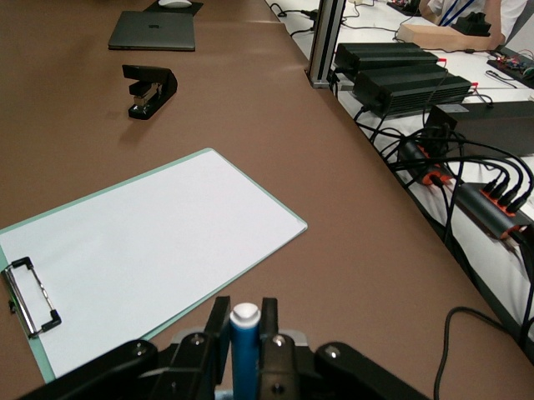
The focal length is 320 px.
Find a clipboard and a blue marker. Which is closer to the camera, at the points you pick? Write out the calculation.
Clipboard: at (127, 257), depth ~ 35.8 cm
Blue marker: at (245, 314), depth ~ 14.4 cm
Comparison: 14.4 < 35.8
Answer: blue marker
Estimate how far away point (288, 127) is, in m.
0.604
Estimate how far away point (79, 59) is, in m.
0.737
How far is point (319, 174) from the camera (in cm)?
50.7
